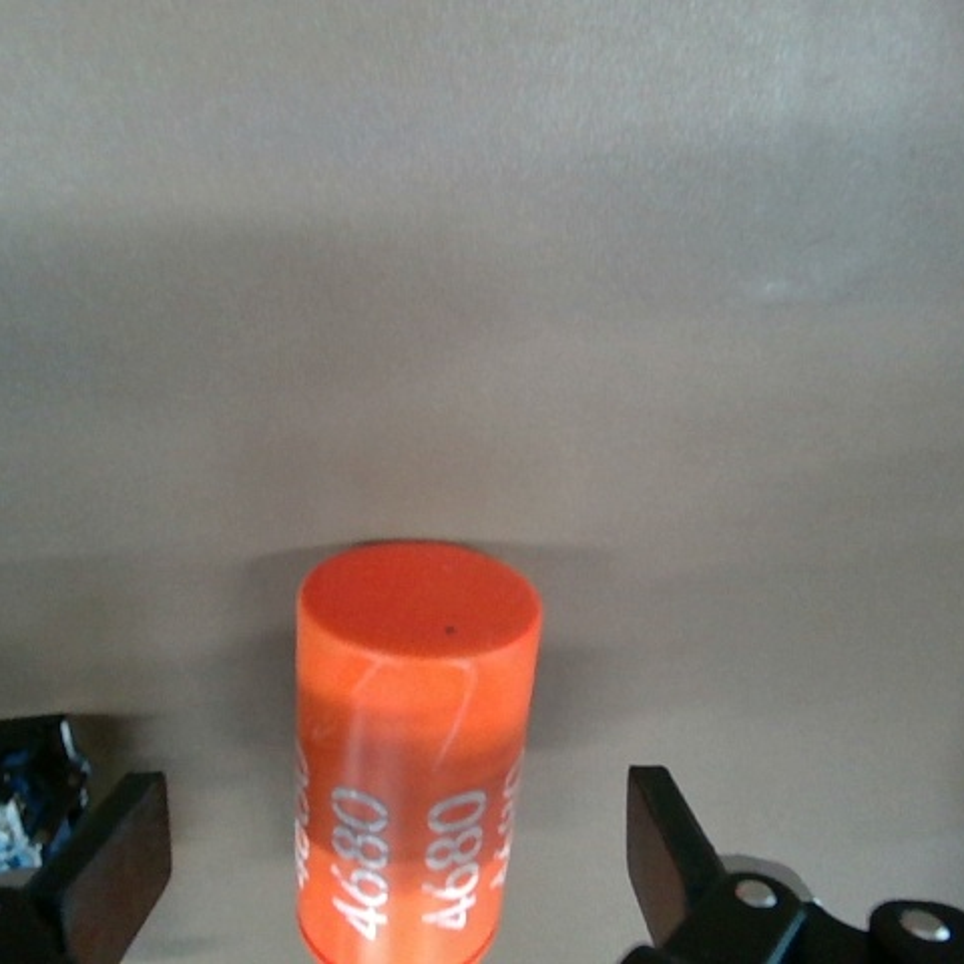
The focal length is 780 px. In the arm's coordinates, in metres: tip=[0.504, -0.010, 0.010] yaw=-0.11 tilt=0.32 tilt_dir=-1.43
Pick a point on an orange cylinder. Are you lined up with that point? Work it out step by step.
Orange cylinder: pixel (416, 631)
Spot straight below the gripper: (403, 785)
Offset right in the picture: about 0.004 m
Offset up in the picture: about 0.047 m
Picture right, in the arm's axes = (cos(yaw), sin(yaw)) = (cos(-0.11), sin(-0.11)) = (0.994, -0.110)
Picture up, in the arm's axes = (-sin(yaw), cos(yaw)) = (0.110, 0.994)
Move = offset right * picture right + offset up * picture up = 0.004 * (0.994, -0.110) + 0.047 * (0.110, 0.994) = (0.009, 0.046) m
Goal = tip + move = (0.504, -0.010) + (0.009, 0.046) = (0.513, 0.036) m
Distance to move = sqrt(0.009^2 + 0.046^2) = 0.047 m
Lined up (within 0.02 m)? 0.047 >= 0.02, so no
